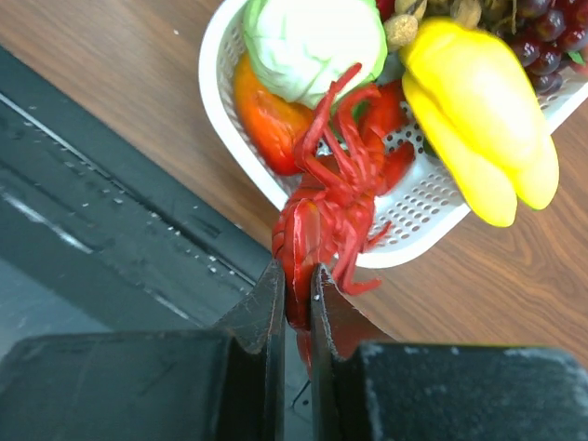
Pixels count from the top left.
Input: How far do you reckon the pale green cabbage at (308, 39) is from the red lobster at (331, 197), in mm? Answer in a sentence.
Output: The real-world distance between the pale green cabbage at (308, 39) and the red lobster at (331, 197) is approximately 111 millimetres.
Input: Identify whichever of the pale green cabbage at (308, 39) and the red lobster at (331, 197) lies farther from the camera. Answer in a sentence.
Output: Checking the pale green cabbage at (308, 39) against the red lobster at (331, 197), the farther from the camera turns out to be the pale green cabbage.
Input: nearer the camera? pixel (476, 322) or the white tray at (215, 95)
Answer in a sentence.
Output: Of pixel (476, 322) and the white tray at (215, 95), nearest the camera position is the white tray at (215, 95).
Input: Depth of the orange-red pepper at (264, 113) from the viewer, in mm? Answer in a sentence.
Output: Looking through the camera, the orange-red pepper at (264, 113) is about 290 millimetres away.
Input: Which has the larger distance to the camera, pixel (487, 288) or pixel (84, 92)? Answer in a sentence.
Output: For pixel (487, 288) versus pixel (84, 92), the deeper object is pixel (487, 288).
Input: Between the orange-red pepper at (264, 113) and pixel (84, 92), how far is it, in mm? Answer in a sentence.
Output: Pixel (84, 92) and the orange-red pepper at (264, 113) sit about 165 millimetres from each other.
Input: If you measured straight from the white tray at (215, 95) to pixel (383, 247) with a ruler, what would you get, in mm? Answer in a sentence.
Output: The actual distance between the white tray at (215, 95) and pixel (383, 247) is close to 176 millimetres.
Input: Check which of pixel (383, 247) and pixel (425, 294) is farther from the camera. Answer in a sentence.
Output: Of pixel (383, 247) and pixel (425, 294), the more distant from the viewpoint is pixel (425, 294).
